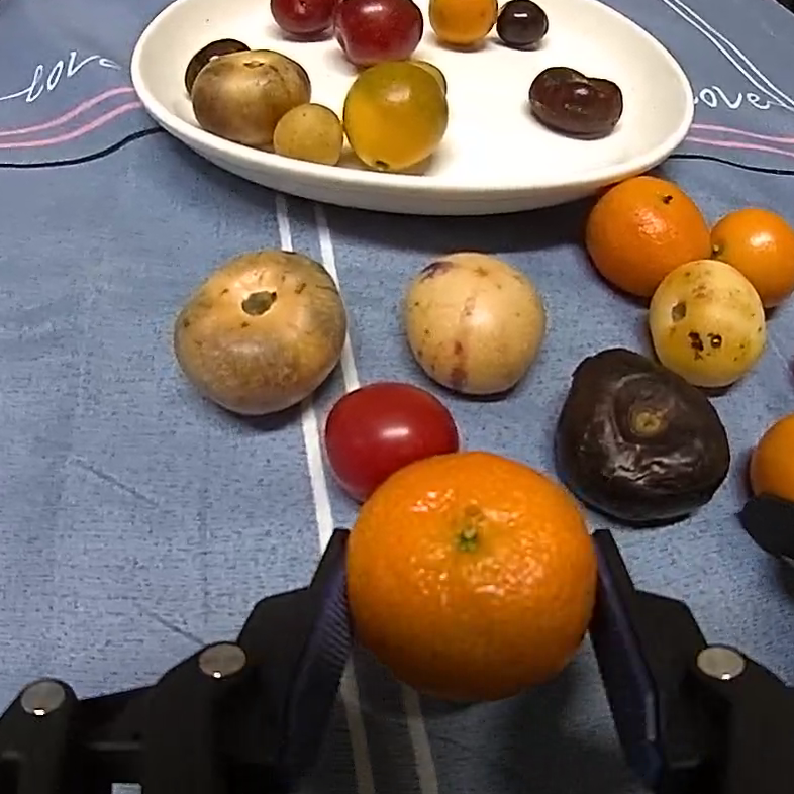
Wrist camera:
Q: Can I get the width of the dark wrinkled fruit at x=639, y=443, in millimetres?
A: That'd be about 45 millimetres.
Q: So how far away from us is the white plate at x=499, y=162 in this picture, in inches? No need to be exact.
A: 9 inches or so.
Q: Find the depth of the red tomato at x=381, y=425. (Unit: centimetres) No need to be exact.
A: Roughly 14 centimetres.
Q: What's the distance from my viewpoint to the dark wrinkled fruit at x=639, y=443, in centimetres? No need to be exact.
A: It's about 15 centimetres away.
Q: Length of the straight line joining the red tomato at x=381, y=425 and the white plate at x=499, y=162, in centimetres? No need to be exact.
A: The distance is about 14 centimetres.
